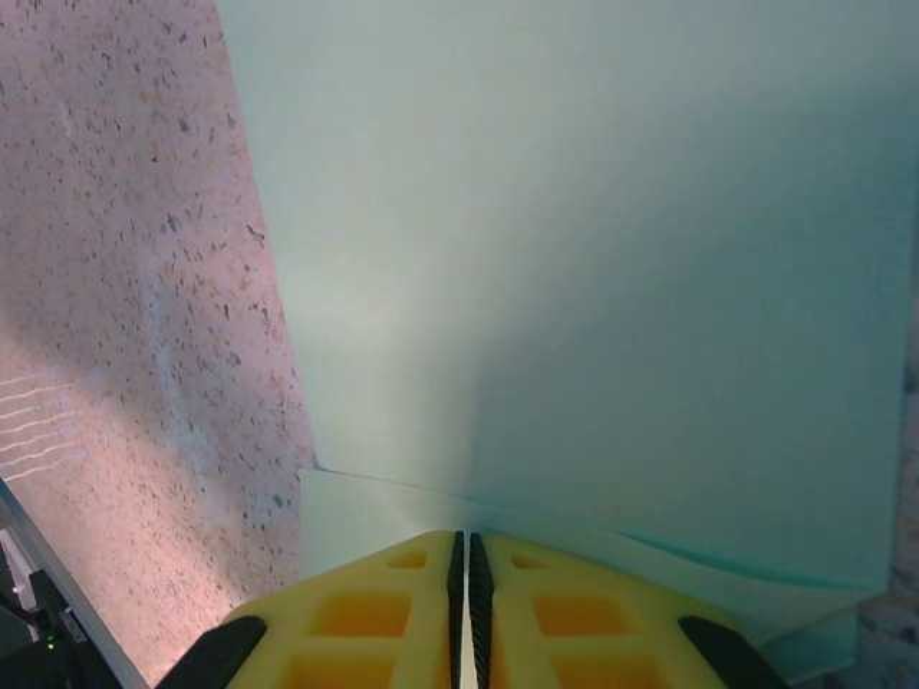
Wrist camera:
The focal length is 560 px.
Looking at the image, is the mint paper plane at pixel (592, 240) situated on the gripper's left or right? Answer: Right
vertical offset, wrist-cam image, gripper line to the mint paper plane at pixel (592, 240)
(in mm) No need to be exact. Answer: 55 mm up
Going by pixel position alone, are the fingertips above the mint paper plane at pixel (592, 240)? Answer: No
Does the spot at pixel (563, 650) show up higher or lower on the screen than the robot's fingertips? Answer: Lower
